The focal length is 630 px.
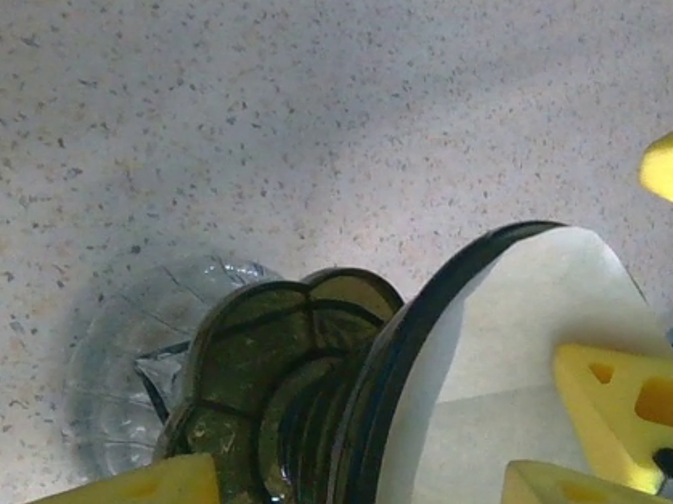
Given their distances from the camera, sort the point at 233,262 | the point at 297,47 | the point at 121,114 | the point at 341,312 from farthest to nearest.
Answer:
the point at 297,47, the point at 233,262, the point at 121,114, the point at 341,312

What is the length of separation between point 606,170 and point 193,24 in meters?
0.302

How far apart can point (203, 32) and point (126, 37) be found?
3.4 cm

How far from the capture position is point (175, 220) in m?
0.259

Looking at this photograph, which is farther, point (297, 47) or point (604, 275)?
point (297, 47)

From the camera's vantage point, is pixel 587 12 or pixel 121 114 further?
pixel 587 12

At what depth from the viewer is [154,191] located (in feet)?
0.836

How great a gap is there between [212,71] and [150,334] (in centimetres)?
11.5

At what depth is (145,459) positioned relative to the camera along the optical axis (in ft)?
0.802

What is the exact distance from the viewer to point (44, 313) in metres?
0.229

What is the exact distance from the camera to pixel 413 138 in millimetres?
335

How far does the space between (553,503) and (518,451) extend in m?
0.071

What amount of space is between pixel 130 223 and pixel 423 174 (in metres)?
0.159

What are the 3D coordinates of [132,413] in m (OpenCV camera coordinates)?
(-0.079, 0.063, 0.243)

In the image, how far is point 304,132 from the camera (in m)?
0.297

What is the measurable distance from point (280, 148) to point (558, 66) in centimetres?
22.4

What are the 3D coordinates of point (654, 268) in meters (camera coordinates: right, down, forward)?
(0.239, 0.013, 0.461)

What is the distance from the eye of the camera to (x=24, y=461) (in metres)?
0.222

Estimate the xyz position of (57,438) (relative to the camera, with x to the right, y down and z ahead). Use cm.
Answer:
(-10.2, 6.8, 22.8)

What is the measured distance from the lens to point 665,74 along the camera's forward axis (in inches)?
19.27

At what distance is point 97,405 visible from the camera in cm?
23.7

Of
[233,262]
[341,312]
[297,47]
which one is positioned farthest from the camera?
[297,47]

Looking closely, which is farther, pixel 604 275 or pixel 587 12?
pixel 587 12
